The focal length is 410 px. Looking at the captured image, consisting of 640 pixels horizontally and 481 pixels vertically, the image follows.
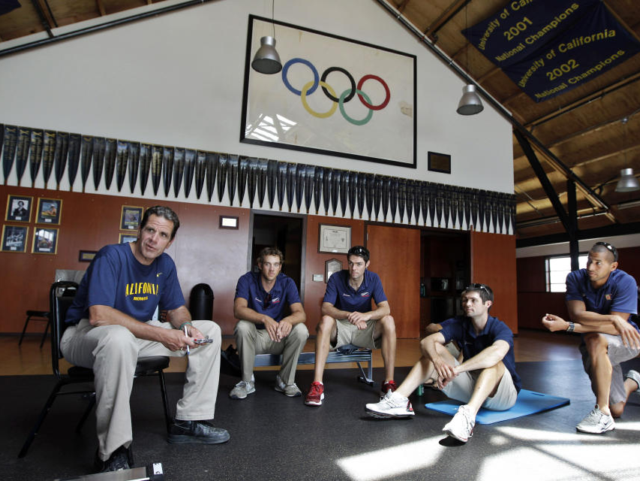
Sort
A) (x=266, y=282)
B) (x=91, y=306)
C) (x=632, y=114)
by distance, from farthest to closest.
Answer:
(x=632, y=114) > (x=266, y=282) > (x=91, y=306)

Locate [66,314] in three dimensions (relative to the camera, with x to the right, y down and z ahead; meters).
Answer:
(-1.15, 0.34, 1.90)

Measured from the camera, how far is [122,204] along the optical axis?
5708 millimetres

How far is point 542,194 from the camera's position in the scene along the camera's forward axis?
984 cm

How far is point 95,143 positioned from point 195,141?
4.23 ft

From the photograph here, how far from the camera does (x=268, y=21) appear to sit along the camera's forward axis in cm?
662

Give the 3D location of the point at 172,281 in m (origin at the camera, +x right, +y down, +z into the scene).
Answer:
(-0.77, 0.21, 2.16)

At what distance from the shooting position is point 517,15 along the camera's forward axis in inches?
241

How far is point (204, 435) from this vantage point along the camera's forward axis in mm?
1934

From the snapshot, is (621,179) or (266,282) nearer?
(266,282)

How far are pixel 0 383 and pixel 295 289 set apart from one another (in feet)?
7.14

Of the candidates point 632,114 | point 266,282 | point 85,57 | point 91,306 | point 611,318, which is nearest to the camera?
point 91,306

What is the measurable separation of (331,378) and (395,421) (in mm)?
1300

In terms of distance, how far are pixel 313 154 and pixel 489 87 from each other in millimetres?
4017

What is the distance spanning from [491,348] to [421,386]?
2.84 ft

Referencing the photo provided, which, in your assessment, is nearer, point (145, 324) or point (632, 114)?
point (145, 324)

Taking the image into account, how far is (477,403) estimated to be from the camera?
7.01ft

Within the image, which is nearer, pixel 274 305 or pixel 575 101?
pixel 274 305

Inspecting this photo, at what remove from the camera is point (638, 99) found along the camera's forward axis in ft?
22.0

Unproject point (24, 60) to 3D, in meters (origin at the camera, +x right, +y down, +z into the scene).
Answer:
(-3.92, -2.39, 5.56)

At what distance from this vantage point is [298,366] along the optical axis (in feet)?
13.8

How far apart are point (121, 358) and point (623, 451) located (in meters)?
2.32

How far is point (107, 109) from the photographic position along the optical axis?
5.78 metres
